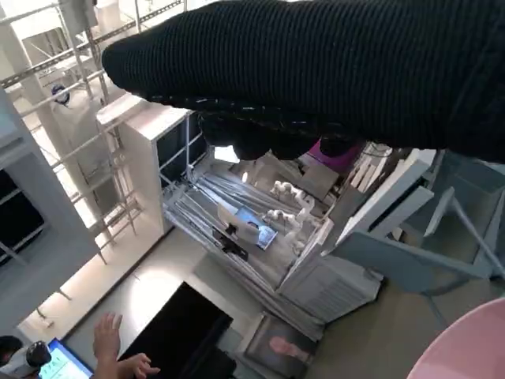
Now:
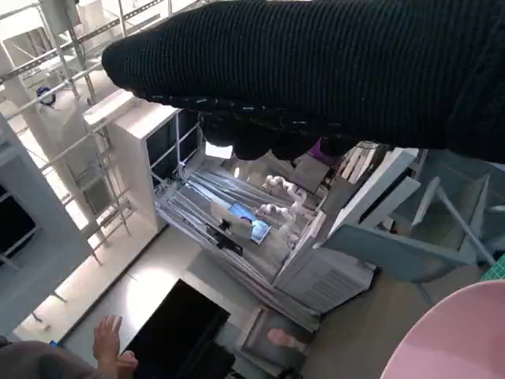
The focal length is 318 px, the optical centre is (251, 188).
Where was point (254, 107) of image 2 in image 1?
on the gripper
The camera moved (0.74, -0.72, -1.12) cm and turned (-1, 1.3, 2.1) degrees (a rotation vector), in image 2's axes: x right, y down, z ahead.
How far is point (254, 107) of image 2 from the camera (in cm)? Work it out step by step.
Same point in image 1: it moves with the camera, so can't triangulate
Estimated depth ≈ 7.2 cm
